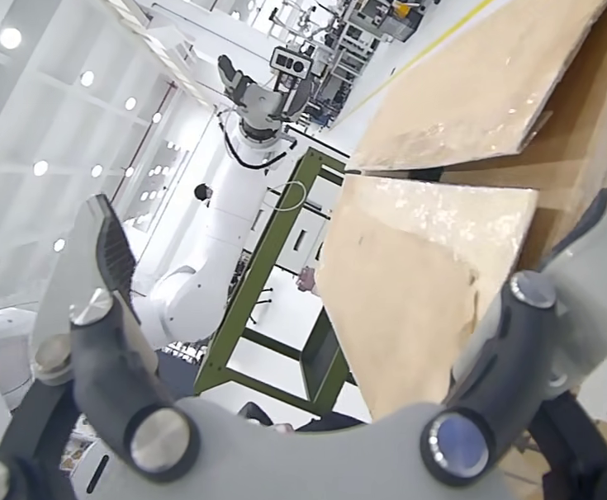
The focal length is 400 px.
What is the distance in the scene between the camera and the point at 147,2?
5228 millimetres

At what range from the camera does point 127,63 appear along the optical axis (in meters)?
6.151

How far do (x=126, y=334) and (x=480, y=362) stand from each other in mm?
67

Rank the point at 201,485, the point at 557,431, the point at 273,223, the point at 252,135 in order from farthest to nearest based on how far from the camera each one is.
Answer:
the point at 273,223
the point at 252,135
the point at 557,431
the point at 201,485

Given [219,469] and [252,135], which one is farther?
[252,135]

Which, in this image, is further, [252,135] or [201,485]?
[252,135]

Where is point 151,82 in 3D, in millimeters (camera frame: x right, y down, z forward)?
(-2807, -2997, 6775)

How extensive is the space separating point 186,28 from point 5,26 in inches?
90.00

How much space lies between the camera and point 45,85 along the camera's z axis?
193.48 inches

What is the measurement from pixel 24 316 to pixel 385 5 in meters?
4.606

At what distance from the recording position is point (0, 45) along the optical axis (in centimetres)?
418.8

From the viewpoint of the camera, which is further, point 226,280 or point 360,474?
point 226,280

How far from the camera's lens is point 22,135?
4.958 metres

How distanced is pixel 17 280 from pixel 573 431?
7239 millimetres

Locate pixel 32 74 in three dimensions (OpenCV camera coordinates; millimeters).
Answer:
(-3442, -2164, 4657)

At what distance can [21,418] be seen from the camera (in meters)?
0.080

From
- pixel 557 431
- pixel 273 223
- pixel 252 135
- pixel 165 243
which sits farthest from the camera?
pixel 165 243

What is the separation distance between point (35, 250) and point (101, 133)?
6.662 ft

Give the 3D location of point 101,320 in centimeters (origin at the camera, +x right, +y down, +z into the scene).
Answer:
(-4.0, 1.3, 8.2)

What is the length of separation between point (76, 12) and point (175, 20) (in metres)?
1.318

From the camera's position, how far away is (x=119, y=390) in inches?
2.82

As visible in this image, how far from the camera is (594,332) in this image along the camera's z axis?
0.077 m

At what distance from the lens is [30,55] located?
4.503m
